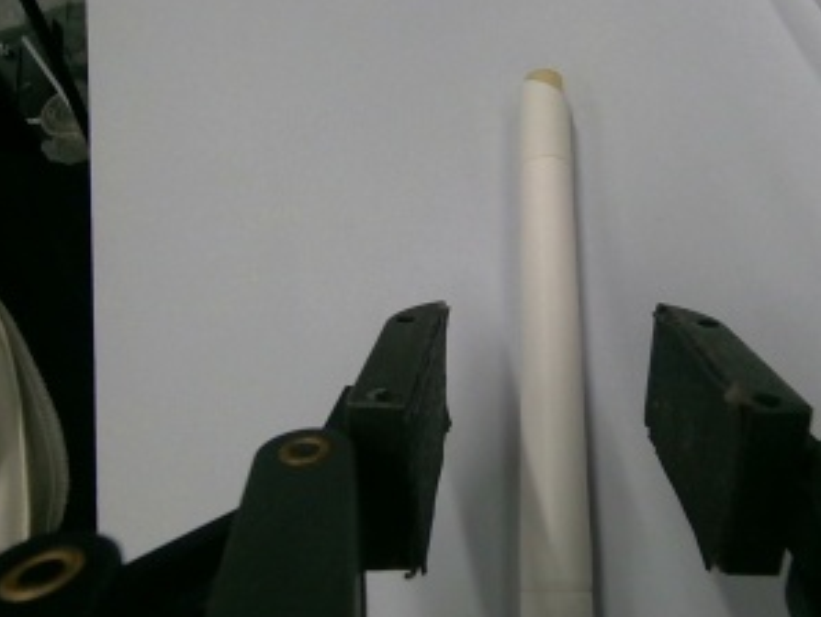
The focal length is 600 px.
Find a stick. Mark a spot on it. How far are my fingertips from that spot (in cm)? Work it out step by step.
Where the fingertips would meet: at (536, 340), depth ≈ 11.2 cm
Stick: at (555, 348), depth ≈ 12.2 cm
Ahead = object depth - fingertip depth = 12.2 - 11.2 = 1.0 cm
Right of the fingertips ≈ 0.4 cm
Down from the fingertips ≈ 0.2 cm
Distance = √(ahead² + right² + down²) = √(1.0² + 0.4² + 0.2²) = 1.1 cm
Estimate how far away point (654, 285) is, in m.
0.133
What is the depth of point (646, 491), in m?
0.115
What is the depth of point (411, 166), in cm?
15.3
